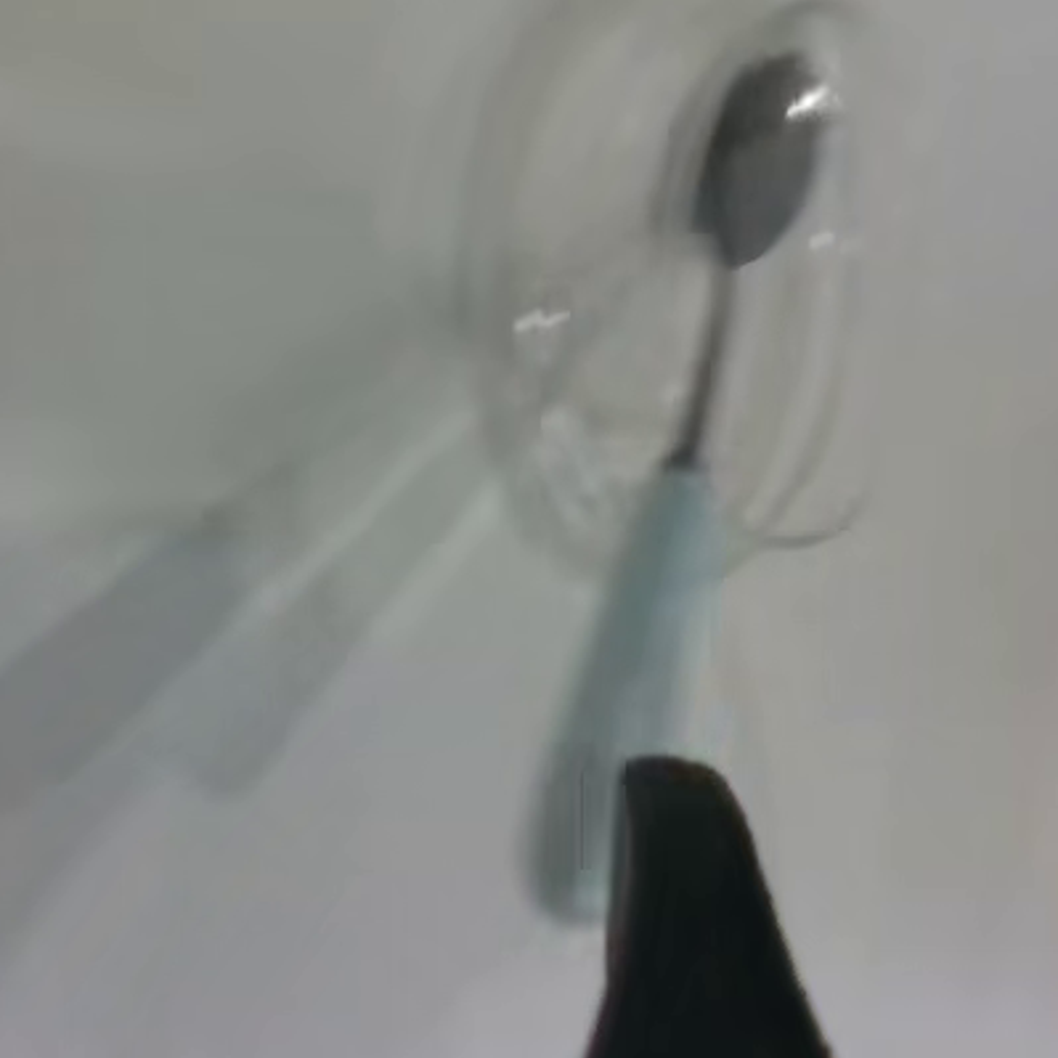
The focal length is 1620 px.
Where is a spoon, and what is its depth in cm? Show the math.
Location: (775, 110)
Edges: (569, 919), (790, 53)
Apparent size = √((790 − 569)² + (919 − 53)²) = 894 px
True size ≈ 14.4 cm
Depth = focal length × true size / apparent size = 1620 × 14.4 / 894 = 26.1 cm
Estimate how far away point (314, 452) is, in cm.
20.0
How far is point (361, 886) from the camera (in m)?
0.215
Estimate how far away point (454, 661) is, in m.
0.223
